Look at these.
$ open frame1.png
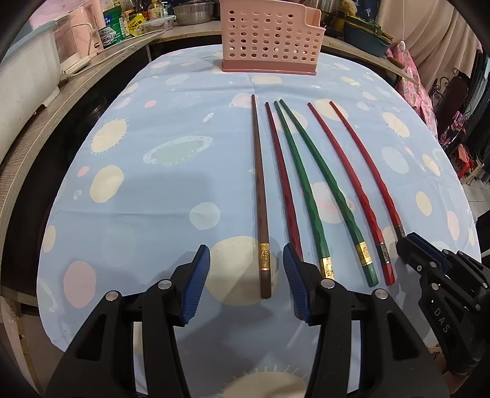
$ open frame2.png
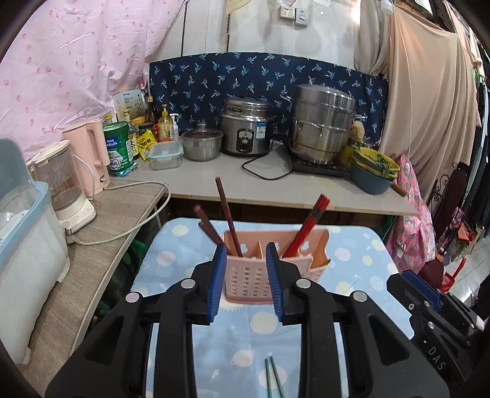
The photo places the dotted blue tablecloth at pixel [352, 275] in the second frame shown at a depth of 38.1 cm.
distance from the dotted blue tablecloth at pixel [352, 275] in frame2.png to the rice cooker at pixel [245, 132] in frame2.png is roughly 66.0 cm
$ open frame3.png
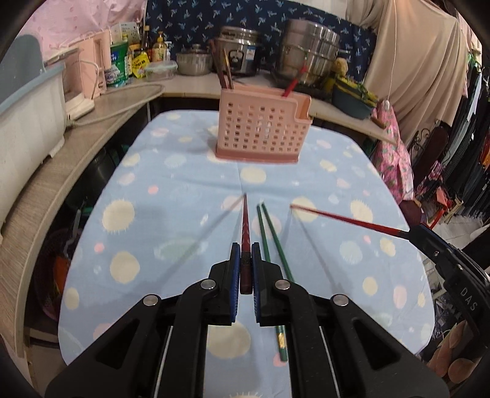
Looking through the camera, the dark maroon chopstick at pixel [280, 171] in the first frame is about 16.7 cm away.
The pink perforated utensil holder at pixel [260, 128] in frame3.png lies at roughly 33.5 cm from the camera.
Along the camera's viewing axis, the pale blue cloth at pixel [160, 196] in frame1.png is 15.3 cm out.
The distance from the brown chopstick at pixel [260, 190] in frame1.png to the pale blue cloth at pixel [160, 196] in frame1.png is 8.8 cm.
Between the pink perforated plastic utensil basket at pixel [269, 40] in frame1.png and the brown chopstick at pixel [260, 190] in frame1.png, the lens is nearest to the brown chopstick.
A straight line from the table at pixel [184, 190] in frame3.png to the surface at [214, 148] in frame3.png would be 13.9 cm long.
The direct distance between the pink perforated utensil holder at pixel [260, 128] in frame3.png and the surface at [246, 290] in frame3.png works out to 30.3 cm.
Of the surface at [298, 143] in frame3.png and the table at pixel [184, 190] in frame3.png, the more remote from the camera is the surface at [298, 143] in frame3.png.
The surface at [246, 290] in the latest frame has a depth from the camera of 9.3 cm.
